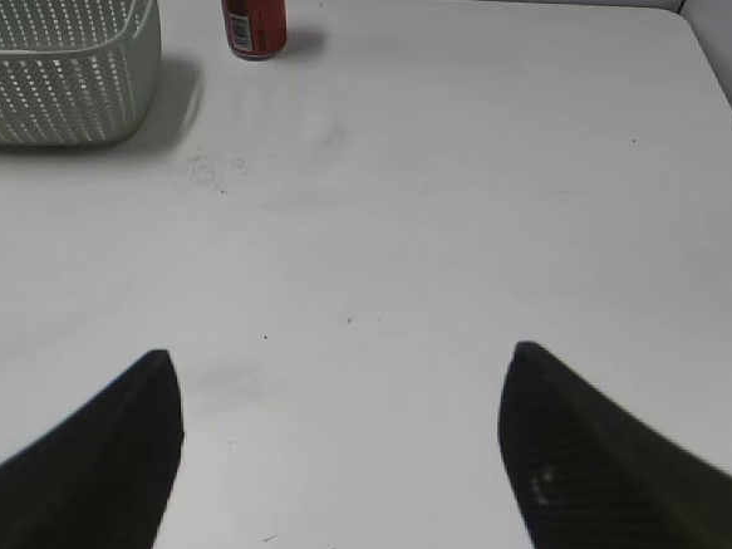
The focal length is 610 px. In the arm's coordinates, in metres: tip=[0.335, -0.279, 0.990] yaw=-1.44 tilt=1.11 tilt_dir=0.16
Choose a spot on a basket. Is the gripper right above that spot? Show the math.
Basket: pixel (59, 77)
Going straight down, the gripper lands: below the image
Gap right in the image ≈ -0.189 m
Gap up in the image ≈ 0.305 m
Image right, in the arm's axes = (cos(yaw), sin(yaw)) = (cos(-1.44), sin(-1.44)) = (0.130, -0.991)
Image up, in the arm's axes = (-sin(yaw), cos(yaw)) = (0.991, 0.130)
Move = gap right × image right + gap up × image up = -0.189 × (0.130, -0.991) + 0.305 × (0.991, 0.130) = (0.278, 0.227) m
Goal = tip + move = (0.335, -0.279) + (0.278, 0.227) = (0.613, -0.052) m
Distance to move = √(0.278² + 0.227²) = 0.359 m
Lined up (within 0.02 m)? 0.359 ≥ 0.02, so no
